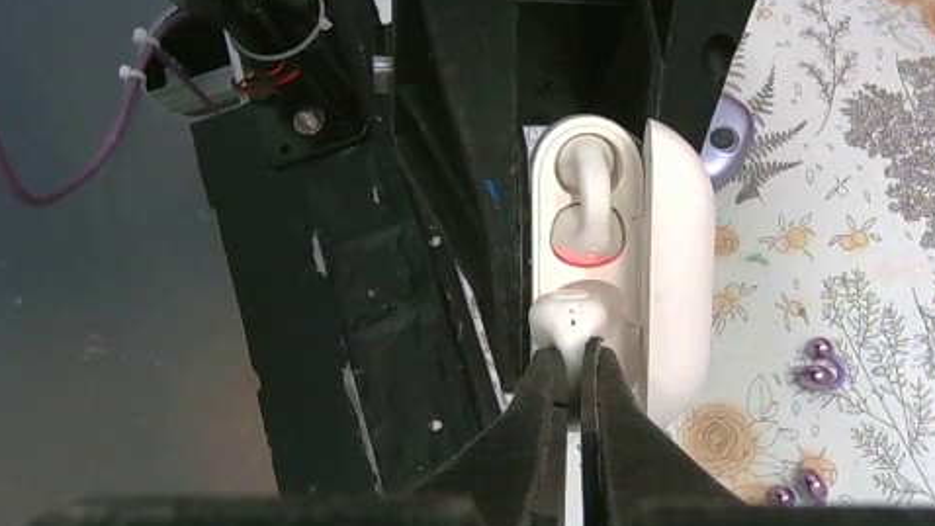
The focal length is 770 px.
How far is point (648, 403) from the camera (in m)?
0.154
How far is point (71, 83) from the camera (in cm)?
52.2
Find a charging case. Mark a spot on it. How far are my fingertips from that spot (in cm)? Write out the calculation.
Where the fingertips would meet: at (578, 363), depth ~ 14.9 cm
Charging case: at (652, 290), depth ~ 15.3 cm
Ahead = object depth - fingertip depth = 15.3 - 14.9 = 0.4 cm
Right of the fingertips ~ 1.5 cm
Down from the fingertips ~ -1.4 cm
Straight-line distance = sqrt(ahead**2 + right**2 + down**2) = sqrt(0.4**2 + 1.5**2 + (-1.4)**2) = 2.1 cm
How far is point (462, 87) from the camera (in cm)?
15.5
